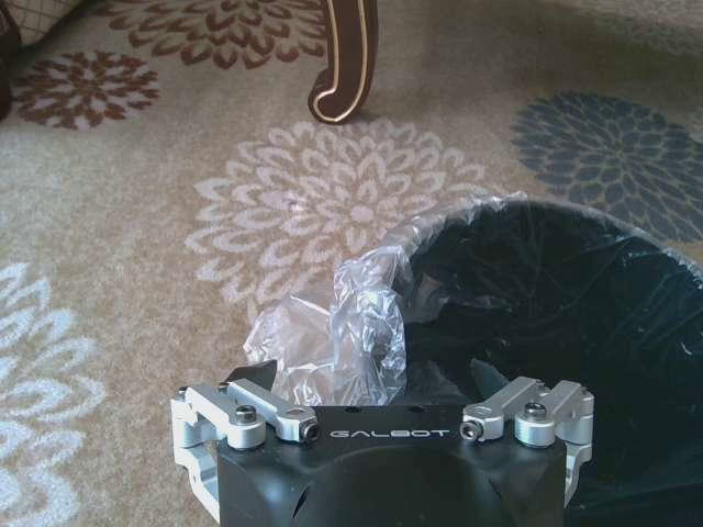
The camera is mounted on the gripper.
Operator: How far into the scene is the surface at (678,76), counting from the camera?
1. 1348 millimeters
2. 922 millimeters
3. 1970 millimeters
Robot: 2. 922 millimeters
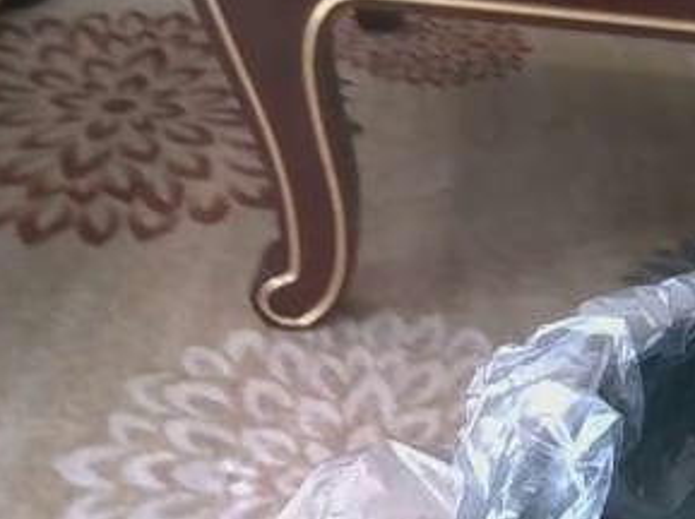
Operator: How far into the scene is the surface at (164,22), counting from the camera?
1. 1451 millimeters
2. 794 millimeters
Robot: 1. 1451 millimeters
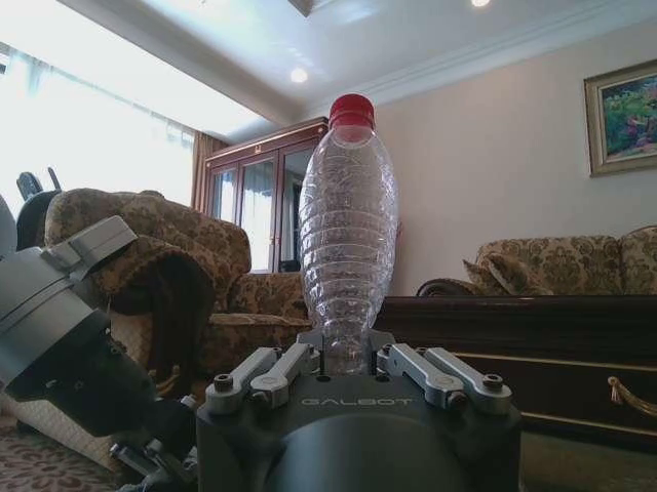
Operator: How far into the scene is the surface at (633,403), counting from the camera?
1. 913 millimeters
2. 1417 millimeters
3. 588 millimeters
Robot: 3. 588 millimeters
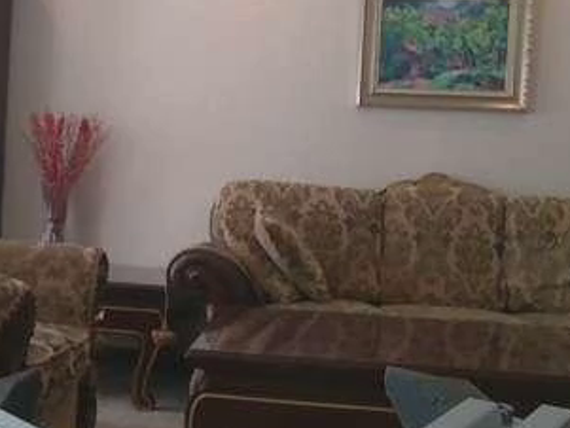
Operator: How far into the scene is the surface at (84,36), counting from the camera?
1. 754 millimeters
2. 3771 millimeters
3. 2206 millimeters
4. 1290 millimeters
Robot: 2. 3771 millimeters
